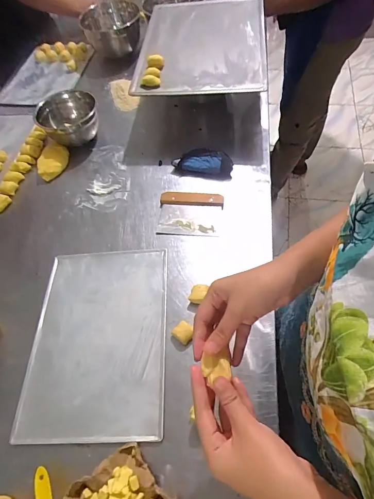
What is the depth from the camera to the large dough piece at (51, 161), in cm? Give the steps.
Opposite edges: (63, 146), (44, 181)
Real span across the view ≈ 10.8 cm
Span in the image = √((63 - 44)² + (181 - 146)²) = 40 px
Focal length ≈ 300 px
Depth = focal length × real span / span in the image = 300 × 10.8 / 40 = 81.0 cm
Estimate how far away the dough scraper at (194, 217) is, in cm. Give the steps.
Opposite edges: (160, 213), (221, 215)
Real span across the view ≈ 14.4 cm
Span in the image = √((221 - 160)² + (215 - 213)²) = 61 px
Depth = focal length × real span / span in the image = 300 × 14.4 / 61 = 70.8 cm
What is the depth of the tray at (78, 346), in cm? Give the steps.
Opposite edges: (87, 254), (87, 444)
Real span across the view ≈ 36.4 cm
Span in the image = 444 - 254 = 190 px
Depth = focal length × real span / span in the image = 300 × 36.4 / 190 = 57.5 cm
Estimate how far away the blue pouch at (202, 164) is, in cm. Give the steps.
Opposite edges: (172, 161), (232, 169)
Real span across the view ≈ 15.4 cm
Span in the image = √((232 - 172)² + (169 - 161)²) = 61 px
Depth = focal length × real span / span in the image = 300 × 15.4 / 61 = 75.7 cm
